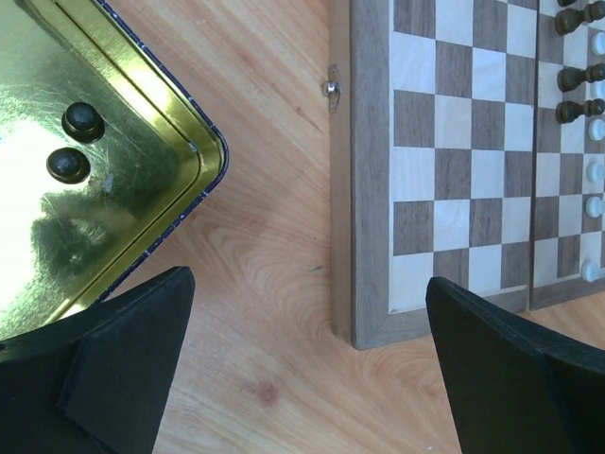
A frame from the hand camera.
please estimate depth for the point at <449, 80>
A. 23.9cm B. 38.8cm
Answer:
A
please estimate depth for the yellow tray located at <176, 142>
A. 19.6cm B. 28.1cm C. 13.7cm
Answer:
A
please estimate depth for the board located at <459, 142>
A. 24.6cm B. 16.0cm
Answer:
A
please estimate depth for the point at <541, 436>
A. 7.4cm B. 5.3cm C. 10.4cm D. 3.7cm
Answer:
A
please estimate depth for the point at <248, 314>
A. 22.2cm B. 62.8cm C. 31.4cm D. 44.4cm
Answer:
A
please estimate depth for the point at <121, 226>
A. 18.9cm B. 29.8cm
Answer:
A
